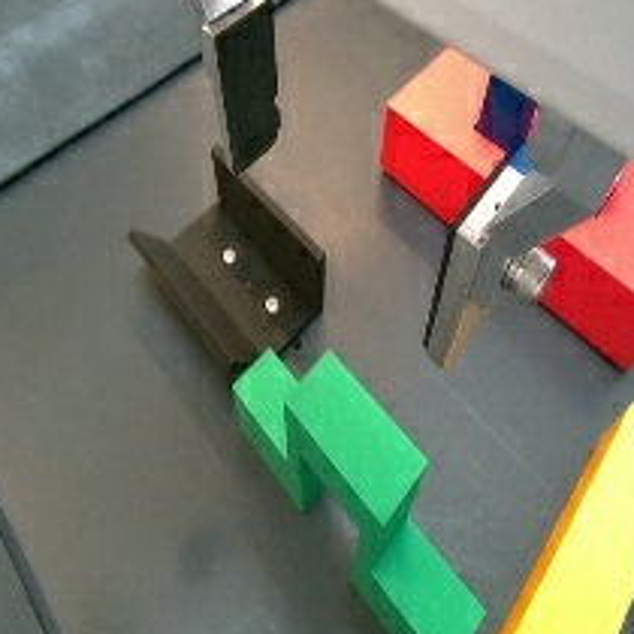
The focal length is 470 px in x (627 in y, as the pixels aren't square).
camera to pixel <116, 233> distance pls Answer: I'd estimate 0.394 meters.
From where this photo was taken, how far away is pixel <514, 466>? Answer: Around 0.306 meters.
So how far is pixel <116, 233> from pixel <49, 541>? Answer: I get 0.191 meters.
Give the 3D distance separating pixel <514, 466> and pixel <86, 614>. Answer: 0.271 meters or so.
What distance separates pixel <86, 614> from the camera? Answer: Approximately 0.266 meters.
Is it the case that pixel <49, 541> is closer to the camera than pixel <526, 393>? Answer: Yep
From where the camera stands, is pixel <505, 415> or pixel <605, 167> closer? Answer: Pixel <605, 167> sits closer.
